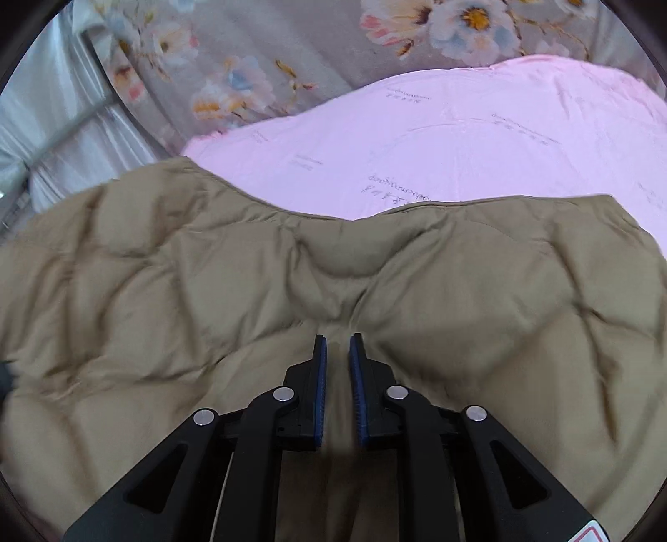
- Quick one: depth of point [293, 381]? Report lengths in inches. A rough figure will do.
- 3 inches or so.
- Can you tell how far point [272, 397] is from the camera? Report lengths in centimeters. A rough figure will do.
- 7 centimeters from the camera.
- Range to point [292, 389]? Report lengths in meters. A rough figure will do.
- Depth: 0.08 meters.
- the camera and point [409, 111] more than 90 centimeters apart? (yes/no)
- No.
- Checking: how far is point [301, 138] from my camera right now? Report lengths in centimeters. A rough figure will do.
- It's about 46 centimeters away.
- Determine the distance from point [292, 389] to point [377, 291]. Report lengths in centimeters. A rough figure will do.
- It comes to 8 centimeters.
